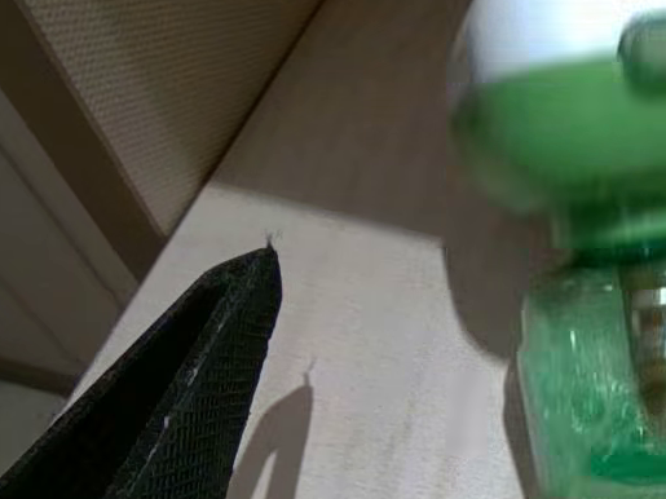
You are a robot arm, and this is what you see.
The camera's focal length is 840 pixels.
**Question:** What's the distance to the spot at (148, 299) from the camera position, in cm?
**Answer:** ~19.6cm.

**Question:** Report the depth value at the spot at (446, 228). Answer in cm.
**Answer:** ~19.6cm.

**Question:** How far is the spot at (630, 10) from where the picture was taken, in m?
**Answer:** ~0.111m.

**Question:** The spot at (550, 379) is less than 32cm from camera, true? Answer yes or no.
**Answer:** Yes.

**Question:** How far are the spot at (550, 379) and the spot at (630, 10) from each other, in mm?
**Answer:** ~57mm.

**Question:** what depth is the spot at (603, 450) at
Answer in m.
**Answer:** ~0.125m.

